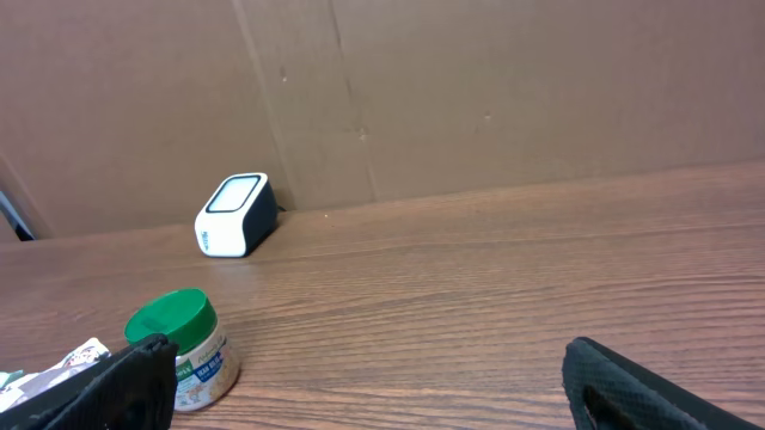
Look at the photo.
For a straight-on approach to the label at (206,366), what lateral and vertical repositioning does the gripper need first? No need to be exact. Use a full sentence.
Aiming the tool tip at the label at (206,366) without moving forward requires 0.14 meters left and 0.18 meters down.
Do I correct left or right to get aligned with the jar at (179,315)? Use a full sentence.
To center on the jar at (179,315), the arm must translate left.
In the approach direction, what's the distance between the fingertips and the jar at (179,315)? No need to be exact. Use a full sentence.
The forward distance from the fingertips along the gripper's pointing direction to the jar at (179,315) is 0.18 meters.
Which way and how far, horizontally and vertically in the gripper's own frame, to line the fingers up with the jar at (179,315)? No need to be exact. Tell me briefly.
Shift 0.16 meters left and 0.13 meters down.
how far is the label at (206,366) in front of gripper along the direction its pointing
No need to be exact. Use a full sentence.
To be level with the label at (206,366), the gripper must still advance 0.16 meters.
